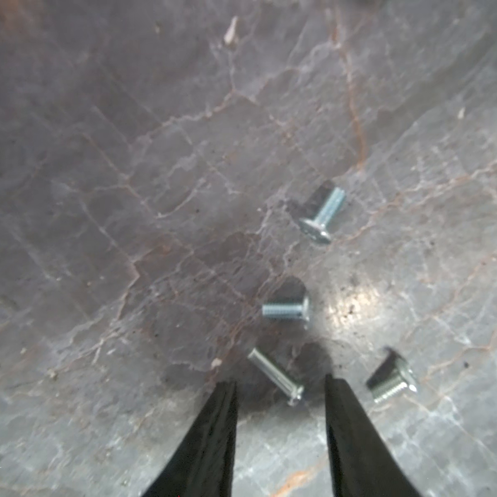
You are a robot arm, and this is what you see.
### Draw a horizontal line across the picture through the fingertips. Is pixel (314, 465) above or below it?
Below

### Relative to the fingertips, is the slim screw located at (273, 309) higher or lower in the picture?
Higher

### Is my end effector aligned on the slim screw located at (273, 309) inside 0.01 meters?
No

